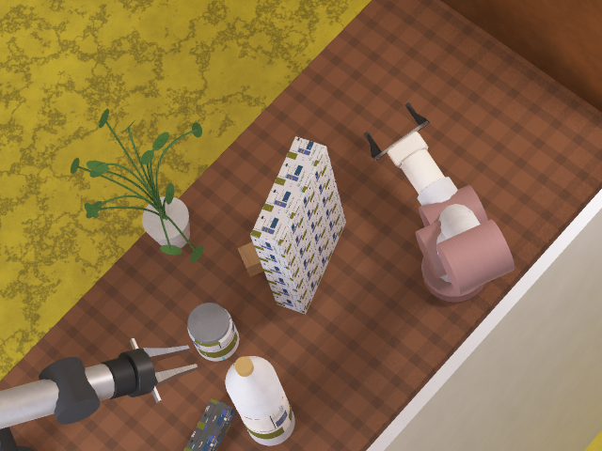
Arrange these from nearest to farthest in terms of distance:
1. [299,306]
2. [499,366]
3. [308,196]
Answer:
[499,366] < [308,196] < [299,306]

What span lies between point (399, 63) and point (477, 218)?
17.63 inches

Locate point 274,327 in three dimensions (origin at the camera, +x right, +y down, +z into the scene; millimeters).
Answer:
(-50, 190, 3218)

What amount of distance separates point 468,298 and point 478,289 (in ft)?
0.079

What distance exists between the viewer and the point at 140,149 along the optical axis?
4.288 meters

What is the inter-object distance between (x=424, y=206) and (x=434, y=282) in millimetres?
145

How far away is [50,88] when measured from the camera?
439.4 centimetres

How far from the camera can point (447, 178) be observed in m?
3.153

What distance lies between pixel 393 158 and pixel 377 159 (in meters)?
0.038

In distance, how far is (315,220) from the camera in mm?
3080

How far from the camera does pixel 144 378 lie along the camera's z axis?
295.4 centimetres

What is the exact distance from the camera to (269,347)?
3.203 m

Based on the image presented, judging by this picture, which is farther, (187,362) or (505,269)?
(187,362)

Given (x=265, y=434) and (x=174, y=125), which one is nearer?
(x=265, y=434)

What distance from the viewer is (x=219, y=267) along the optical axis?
3.282 m

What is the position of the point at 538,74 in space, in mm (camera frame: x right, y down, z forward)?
(461, -293, 3362)

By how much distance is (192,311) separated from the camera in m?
3.139
